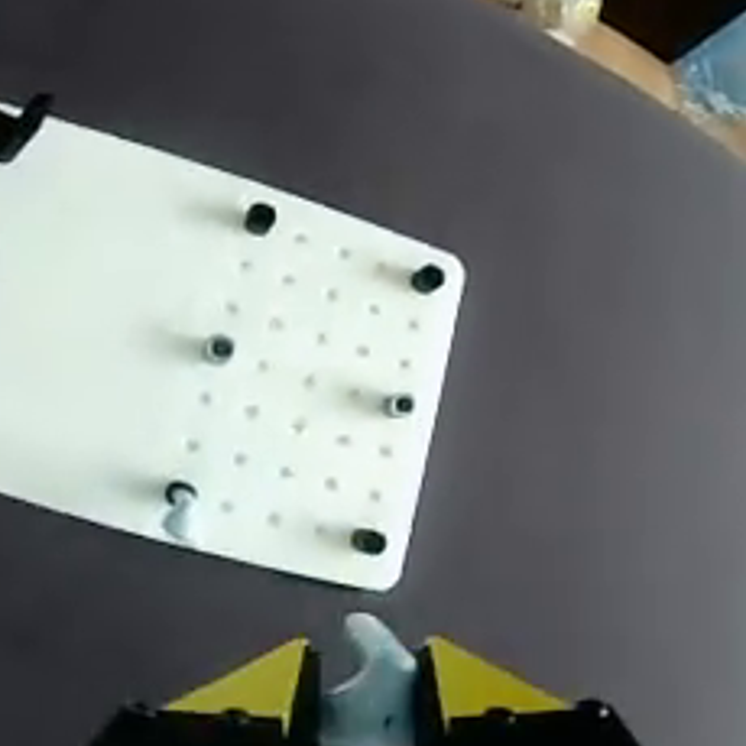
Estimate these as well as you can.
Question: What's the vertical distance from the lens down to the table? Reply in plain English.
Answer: The lens's height over the table is 28.4 cm.

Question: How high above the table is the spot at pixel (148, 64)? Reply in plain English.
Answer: Relative to the table, the height of the spot at pixel (148, 64) is 0.0 cm.

